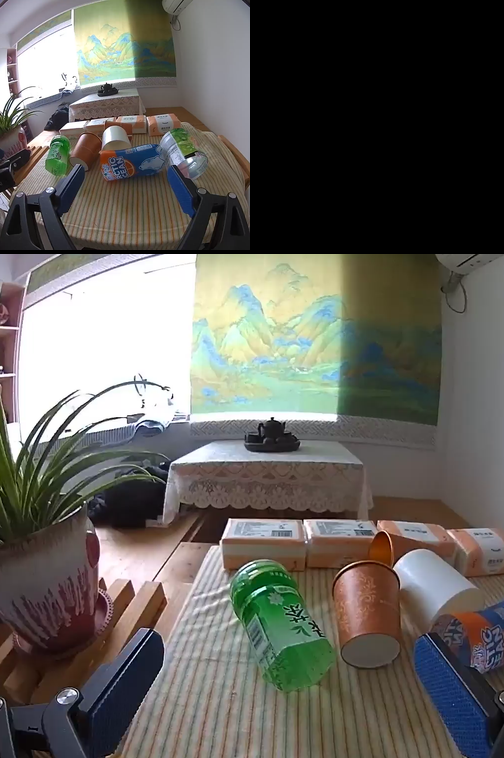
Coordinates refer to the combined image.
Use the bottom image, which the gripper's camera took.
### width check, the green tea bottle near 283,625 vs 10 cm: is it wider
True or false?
False

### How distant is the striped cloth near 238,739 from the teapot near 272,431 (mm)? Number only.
1232

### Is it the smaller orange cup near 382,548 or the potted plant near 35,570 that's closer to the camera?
potted plant

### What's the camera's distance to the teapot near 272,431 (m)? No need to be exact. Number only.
1.25

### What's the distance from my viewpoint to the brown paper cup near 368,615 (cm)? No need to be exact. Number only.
25

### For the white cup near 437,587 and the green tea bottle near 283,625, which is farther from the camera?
white cup

